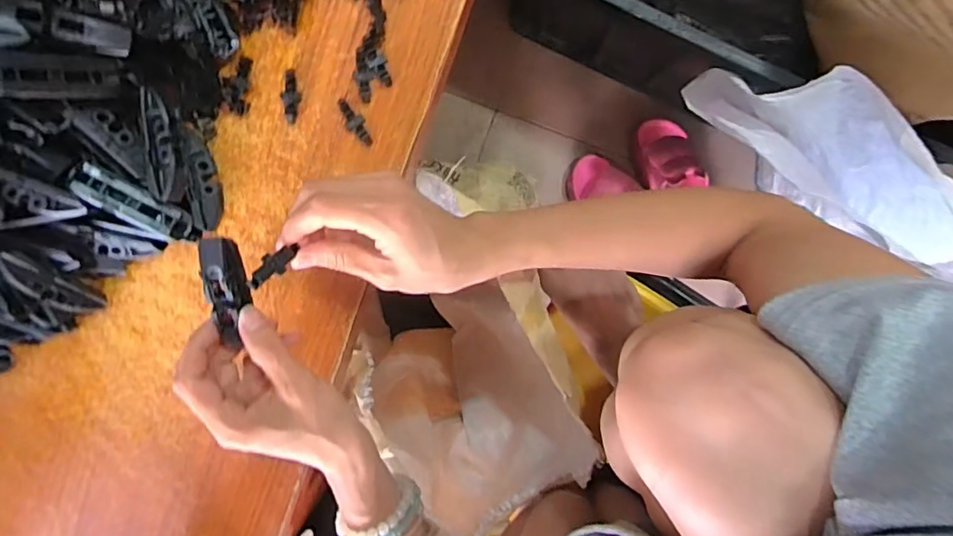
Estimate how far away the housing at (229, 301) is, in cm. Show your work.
Endpoints: (211, 236), (241, 348)
Actual size ≈ 6.7 cm
Size in the image = √((241 − 211)² + (348 − 236)²) = 116 px
Focal length ≈ 550 px
Distance from the camera = focal length × actual size ÷ size in the image = 550 × 6.7 ÷ 116 = 31.8 cm
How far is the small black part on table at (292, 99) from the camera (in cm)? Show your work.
Endpoints: (286, 71), (296, 120)
Actual size ≈ 3.5 cm
Size in the image = √((296 − 286)² + (120 − 71)²) = 50 px
Distance from the camera = focal length × actual size ÷ size in the image = 550 × 3.5 ÷ 50 = 38.5 cm
